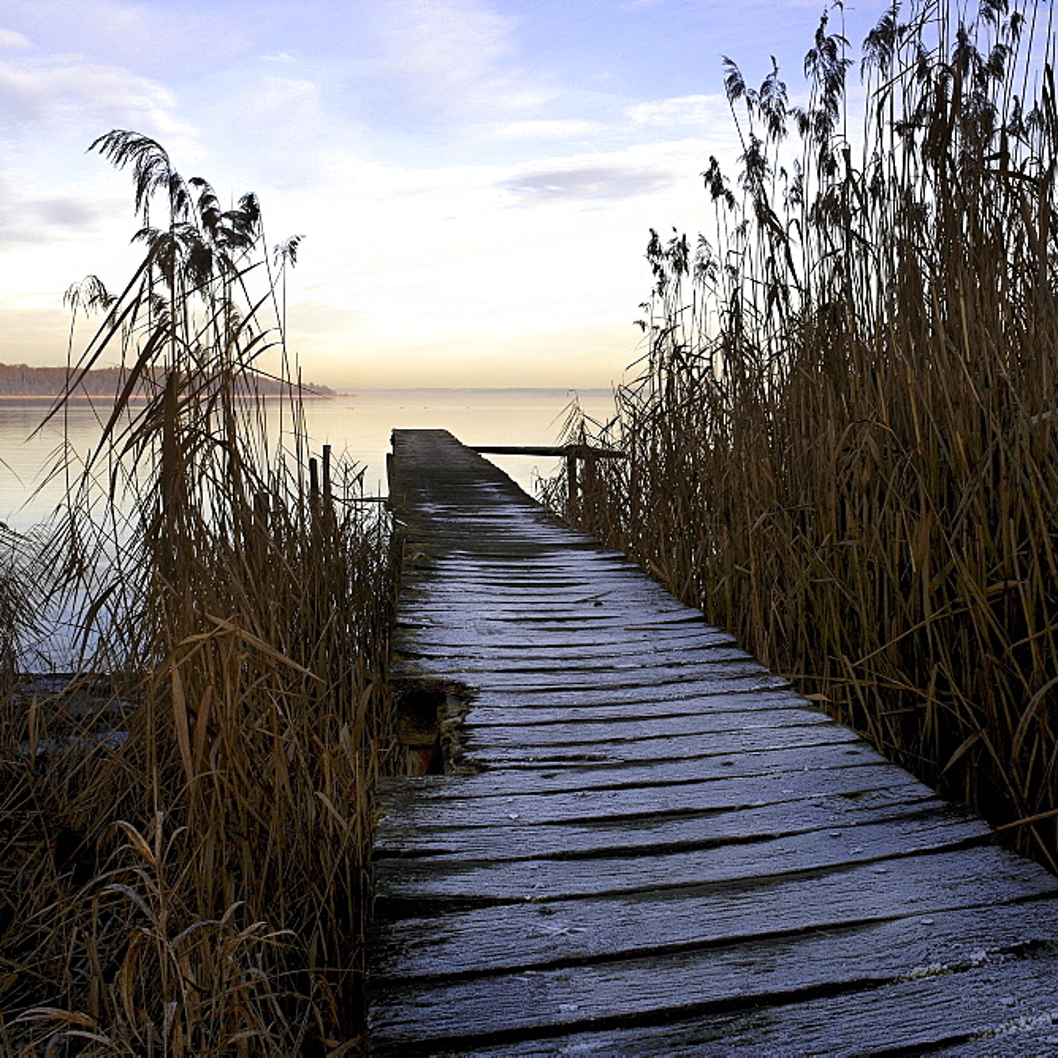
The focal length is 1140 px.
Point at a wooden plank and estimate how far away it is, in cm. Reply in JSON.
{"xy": [697, 917], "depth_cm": 192.7}
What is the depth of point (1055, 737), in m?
2.215
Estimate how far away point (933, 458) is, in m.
2.686
